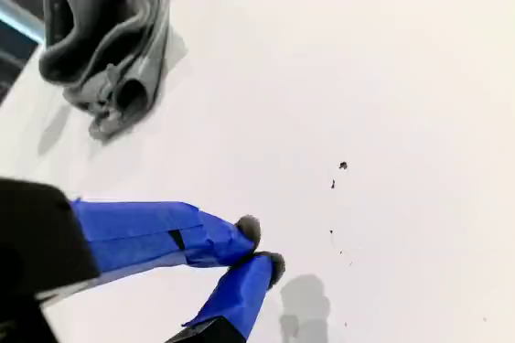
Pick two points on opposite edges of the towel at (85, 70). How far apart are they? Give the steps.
Real size ≈ 9.5 cm
Endpoints: (39, 70), (163, 70)
Apparent size = 163 - 39 = 124 px
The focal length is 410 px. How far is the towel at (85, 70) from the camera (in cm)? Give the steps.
Distance from the camera = focal length × real size / apparent size = 410 × 9.5 / 124 = 31.4 cm
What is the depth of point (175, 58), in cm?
28.4
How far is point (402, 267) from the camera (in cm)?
12.9
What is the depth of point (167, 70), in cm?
28.5
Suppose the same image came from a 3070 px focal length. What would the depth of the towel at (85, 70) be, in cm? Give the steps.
Distance from the camera = focal length × real size / apparent size = 3070 × 9.5 / 124 = 235.2 cm
